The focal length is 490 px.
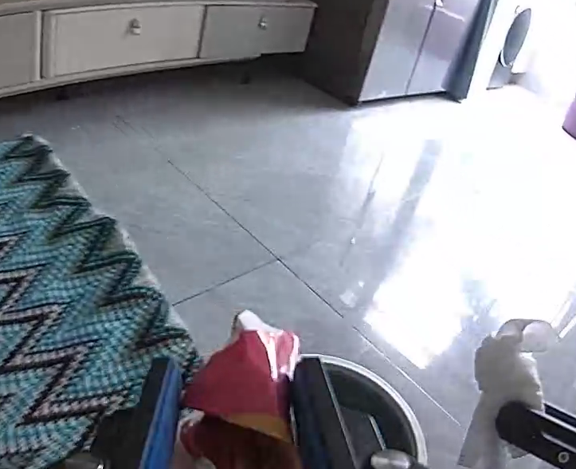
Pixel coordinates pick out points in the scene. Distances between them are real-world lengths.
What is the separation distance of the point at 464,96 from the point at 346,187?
1.55 metres

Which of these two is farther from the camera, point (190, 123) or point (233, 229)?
point (190, 123)

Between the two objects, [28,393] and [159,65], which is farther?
[159,65]

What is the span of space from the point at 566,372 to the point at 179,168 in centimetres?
122.3

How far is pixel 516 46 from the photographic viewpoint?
304.6cm

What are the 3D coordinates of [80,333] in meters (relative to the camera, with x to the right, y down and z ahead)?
(-0.137, 0.066, 0.301)

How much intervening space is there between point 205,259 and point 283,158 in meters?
0.58

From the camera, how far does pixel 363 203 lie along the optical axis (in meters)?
1.48

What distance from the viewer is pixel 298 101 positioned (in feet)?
6.49

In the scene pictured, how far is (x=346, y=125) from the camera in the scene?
1914mm

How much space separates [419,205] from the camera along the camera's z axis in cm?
156.2

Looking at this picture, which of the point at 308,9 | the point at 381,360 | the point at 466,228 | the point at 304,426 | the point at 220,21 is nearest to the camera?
the point at 304,426

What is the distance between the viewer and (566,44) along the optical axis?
325.7cm

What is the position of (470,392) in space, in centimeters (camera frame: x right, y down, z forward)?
(41.0, 34.3, 99.3)

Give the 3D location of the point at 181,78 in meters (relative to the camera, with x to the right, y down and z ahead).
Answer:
(-0.428, -0.642, 1.905)

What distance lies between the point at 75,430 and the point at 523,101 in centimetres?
364.0

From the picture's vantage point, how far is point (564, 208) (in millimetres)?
1919

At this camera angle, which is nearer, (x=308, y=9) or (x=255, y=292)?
(x=255, y=292)

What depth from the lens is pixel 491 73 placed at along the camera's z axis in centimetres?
284.4

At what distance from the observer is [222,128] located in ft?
5.39

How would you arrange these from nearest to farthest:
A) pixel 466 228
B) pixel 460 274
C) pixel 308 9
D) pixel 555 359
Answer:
pixel 555 359, pixel 460 274, pixel 466 228, pixel 308 9

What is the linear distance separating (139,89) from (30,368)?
1.64m

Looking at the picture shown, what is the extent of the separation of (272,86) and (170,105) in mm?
545
